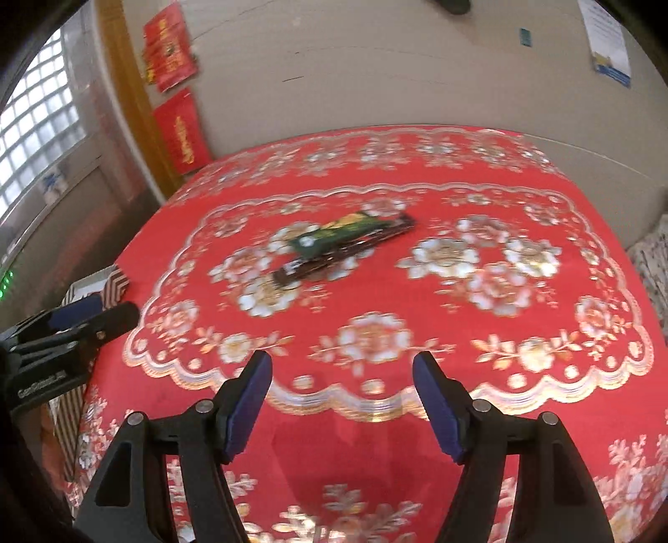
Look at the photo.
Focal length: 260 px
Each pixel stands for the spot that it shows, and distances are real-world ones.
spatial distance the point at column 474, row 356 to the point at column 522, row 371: 4.0 cm.
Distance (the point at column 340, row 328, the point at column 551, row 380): 16.6 cm.
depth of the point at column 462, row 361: 15.5 cm.
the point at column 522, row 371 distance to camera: 13.8 cm.
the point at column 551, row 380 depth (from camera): 12.6 cm.
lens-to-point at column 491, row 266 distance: 20.0 cm.
